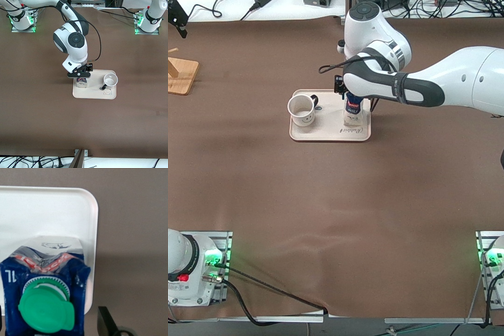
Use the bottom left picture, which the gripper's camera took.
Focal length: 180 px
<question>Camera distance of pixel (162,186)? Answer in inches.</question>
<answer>11.7 inches from the camera.</answer>
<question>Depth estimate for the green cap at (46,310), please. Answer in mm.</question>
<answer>103 millimeters.</answer>
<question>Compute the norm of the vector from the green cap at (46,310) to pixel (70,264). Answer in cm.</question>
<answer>Around 3.5 centimeters, point to point.</answer>
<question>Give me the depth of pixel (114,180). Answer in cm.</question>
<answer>That's 28.8 centimeters.</answer>
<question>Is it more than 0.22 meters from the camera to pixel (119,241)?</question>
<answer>Yes.</answer>
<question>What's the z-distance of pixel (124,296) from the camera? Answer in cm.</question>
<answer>About 32.3 centimeters.</answer>
